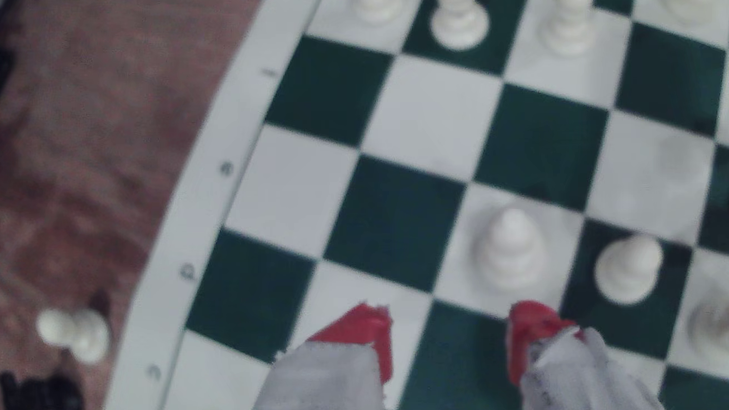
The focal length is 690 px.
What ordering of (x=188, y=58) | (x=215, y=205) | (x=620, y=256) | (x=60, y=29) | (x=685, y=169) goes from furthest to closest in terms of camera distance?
(x=60, y=29) → (x=188, y=58) → (x=215, y=205) → (x=685, y=169) → (x=620, y=256)

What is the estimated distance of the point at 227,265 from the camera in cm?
22.1

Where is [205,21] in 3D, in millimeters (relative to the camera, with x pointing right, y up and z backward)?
(-64, 71, -255)

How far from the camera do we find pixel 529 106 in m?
0.217

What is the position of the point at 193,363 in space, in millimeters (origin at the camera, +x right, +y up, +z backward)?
(-58, -52, -214)

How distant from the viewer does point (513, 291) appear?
0.201 meters

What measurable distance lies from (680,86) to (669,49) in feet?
0.048

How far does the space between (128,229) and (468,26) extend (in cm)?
13.9

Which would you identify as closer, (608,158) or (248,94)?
(608,158)

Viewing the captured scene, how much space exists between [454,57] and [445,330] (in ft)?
0.300

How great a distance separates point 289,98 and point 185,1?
0.071m

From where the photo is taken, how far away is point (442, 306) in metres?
0.204

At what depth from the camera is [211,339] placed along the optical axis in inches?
8.47

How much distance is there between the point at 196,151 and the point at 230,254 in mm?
41

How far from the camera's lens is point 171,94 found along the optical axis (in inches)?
9.72

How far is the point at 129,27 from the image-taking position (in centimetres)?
26.2

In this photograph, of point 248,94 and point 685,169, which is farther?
point 248,94

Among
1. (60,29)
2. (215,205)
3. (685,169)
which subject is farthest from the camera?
(60,29)

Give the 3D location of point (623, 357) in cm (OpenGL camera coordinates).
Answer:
(7.6, -4.6, -18.8)

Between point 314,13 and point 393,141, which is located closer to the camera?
point 393,141

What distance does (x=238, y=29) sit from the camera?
9.82 inches

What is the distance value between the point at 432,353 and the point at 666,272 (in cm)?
7.6

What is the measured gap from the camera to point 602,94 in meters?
0.213
